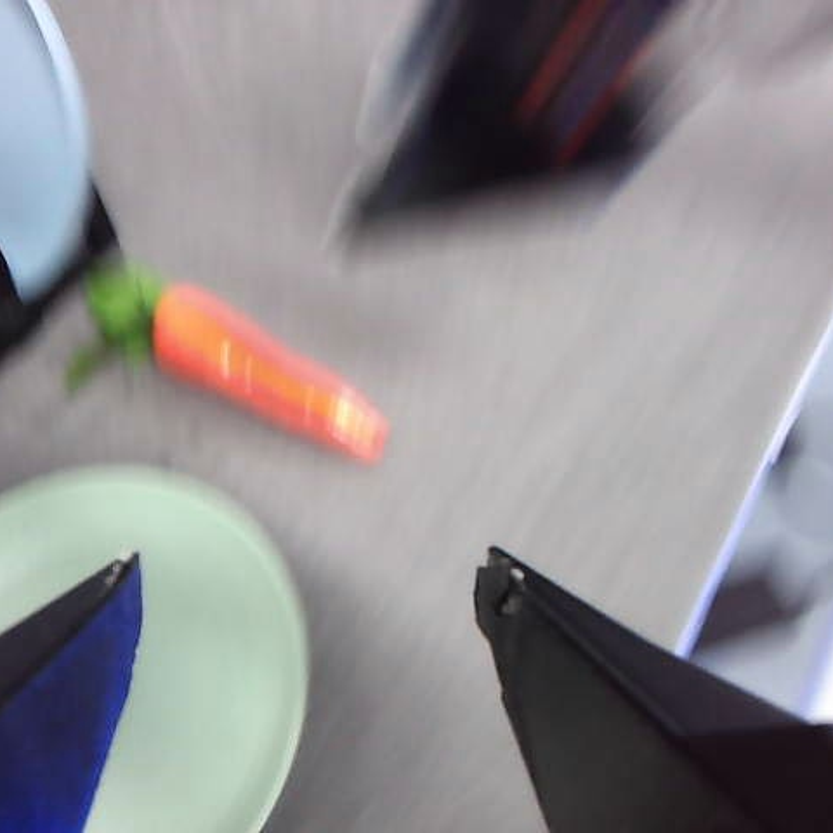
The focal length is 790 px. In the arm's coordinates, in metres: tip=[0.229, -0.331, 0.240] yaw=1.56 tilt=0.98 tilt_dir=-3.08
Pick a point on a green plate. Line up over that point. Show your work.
Green plate: pixel (214, 715)
Going straight down, the gripper lands at: (381, 818)
Gap right in the image ≈ -0.069 m
Gap up in the image ≈ 0.040 m
Image right, in the arm's axes = (cos(yaw), sin(yaw)) = (cos(1.56), sin(1.56)) = (0.011, 1.000)
Image up, in the arm's axes = (-sin(yaw), cos(yaw)) = (-1.000, 0.011)
Move = gap right · image right + gap up · image up = -0.069 · (0.011, 1.000) + 0.040 · (-1.000, 0.011) = (-0.041, -0.069) m
Target = tip + move = (0.229, -0.331) + (-0.041, -0.069) = (0.188, -0.400) m
Distance to move = √((-0.041)² + (-0.069)²) = 0.080 m
Lined up to begin with (within 0.02 m)? 0.080 ≥ 0.02, so no
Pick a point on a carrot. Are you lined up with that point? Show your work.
Carrot: pixel (198, 339)
Going straight down, the gripper lands at: (381, 818)
Gap right in the image ≈ -0.081 m
Gap up in the image ≈ 0.222 m
Image right, in the arm's axes = (cos(yaw), sin(yaw)) = (cos(1.56), sin(1.56)) = (0.011, 1.000)
Image up, in the arm's axes = (-sin(yaw), cos(yaw)) = (-1.000, 0.011)
Move = gap right · image right + gap up · image up = -0.081 · (0.011, 1.000) + 0.222 · (-1.000, 0.011) = (-0.223, -0.079) m
Target = tip + move = (0.229, -0.331) + (-0.223, -0.079) = (0.006, -0.410) m
Distance to move = √((-0.223)² + (-0.079)²) = 0.237 m
Lined up (within 0.02 m)? 0.237 ≥ 0.02, so no
